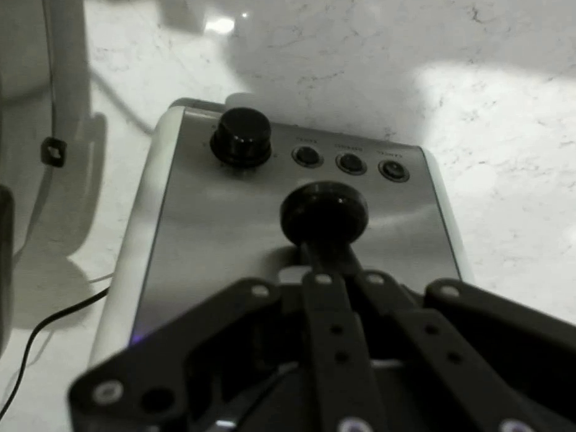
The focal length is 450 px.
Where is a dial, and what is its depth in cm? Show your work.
Location: (242, 137)
Edge pixels: (210, 137), (270, 137)
Apparent span = 270 - 210 = 60 px
Real span ≈ 2.9 cm
Distance = focal length × real span / apparent span = 450 × 2.9 / 60 = 21.8 cm
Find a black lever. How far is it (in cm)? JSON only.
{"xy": [324, 210], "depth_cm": 16.3}
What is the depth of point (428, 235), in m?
0.205
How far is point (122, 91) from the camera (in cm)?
26.2
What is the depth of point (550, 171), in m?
0.288
